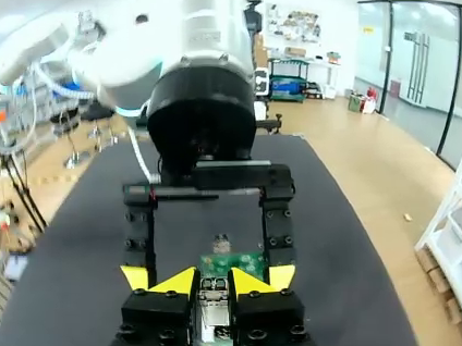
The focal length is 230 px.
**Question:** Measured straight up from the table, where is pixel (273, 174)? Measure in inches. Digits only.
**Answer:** 8.2

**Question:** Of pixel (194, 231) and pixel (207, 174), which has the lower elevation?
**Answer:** pixel (194, 231)

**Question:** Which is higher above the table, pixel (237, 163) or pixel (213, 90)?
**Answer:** pixel (213, 90)

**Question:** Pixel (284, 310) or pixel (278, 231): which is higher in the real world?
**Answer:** pixel (284, 310)

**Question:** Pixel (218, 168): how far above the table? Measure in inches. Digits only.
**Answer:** 8.4

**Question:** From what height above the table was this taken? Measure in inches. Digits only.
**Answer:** 11.9

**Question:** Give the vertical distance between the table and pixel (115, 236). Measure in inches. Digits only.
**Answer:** 0.0

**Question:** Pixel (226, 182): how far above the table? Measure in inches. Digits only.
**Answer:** 8.1

